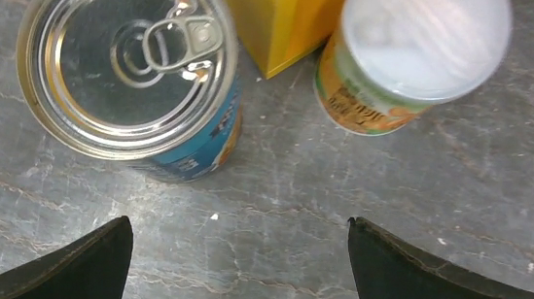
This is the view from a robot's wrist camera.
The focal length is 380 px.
(1) Does the wide can located at (127, 52) sit sideways between the white-lidded can located at (421, 35) and the image's left edge?
Solution: yes
(2) If the robot grabbed the wide can located at (127, 52) when it meant to grab the white-lidded can located at (421, 35), did it err to the left or right?
Solution: left
